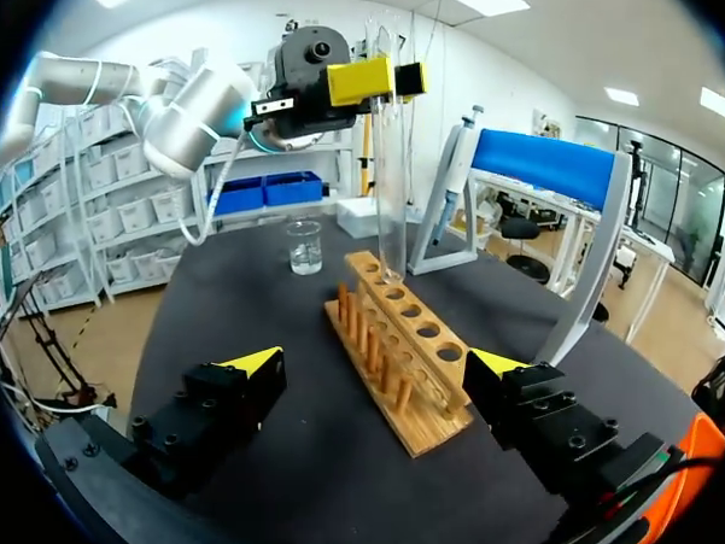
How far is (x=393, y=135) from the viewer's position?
0.136m

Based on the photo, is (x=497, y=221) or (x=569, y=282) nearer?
(x=569, y=282)

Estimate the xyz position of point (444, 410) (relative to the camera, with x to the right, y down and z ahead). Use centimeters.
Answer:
(7.4, 12.9, 20.2)

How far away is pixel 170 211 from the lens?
1.448 metres

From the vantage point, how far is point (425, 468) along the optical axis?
168 millimetres

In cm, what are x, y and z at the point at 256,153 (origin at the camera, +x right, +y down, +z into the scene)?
(-72.4, -78.3, 147.4)

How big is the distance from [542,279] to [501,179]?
3.246 feet

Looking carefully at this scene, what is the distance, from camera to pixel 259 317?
0.353 meters

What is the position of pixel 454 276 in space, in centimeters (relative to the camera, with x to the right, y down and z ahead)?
(16.9, 1.0, 45.1)

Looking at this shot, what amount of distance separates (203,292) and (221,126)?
0.953 feet

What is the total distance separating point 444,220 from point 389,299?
7.37 inches

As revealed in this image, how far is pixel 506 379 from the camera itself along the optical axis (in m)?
0.072

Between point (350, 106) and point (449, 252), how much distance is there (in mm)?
422

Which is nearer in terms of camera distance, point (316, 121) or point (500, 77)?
point (316, 121)

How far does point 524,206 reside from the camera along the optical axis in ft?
8.714

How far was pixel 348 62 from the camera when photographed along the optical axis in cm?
17.9

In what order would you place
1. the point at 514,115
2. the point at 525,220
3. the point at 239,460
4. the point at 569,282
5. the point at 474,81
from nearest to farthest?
the point at 239,460 < the point at 525,220 < the point at 569,282 < the point at 474,81 < the point at 514,115

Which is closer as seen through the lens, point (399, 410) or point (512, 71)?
point (399, 410)

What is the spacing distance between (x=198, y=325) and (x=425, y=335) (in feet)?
1.103

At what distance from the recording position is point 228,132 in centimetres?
28.2

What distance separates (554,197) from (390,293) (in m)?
1.831

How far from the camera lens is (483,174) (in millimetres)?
1908

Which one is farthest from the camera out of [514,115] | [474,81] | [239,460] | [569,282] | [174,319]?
[514,115]
